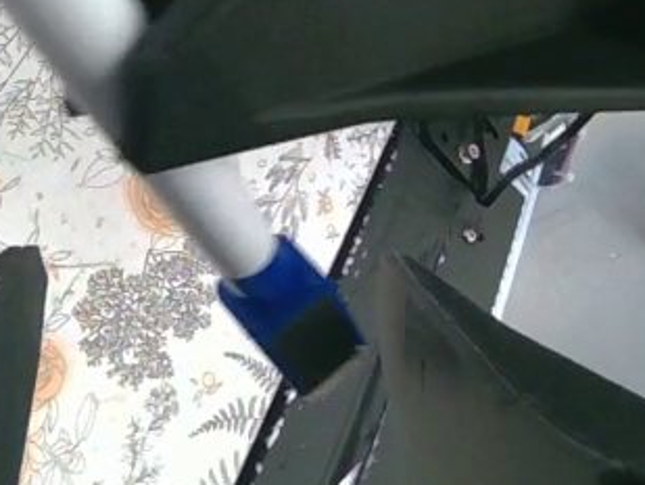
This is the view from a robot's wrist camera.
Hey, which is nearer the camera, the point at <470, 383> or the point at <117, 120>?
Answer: The point at <117, 120>
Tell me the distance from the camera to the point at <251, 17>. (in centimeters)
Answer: 7.8 centimetres
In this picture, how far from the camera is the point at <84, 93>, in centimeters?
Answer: 7.7 centimetres
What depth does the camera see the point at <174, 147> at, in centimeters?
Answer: 8.3 centimetres
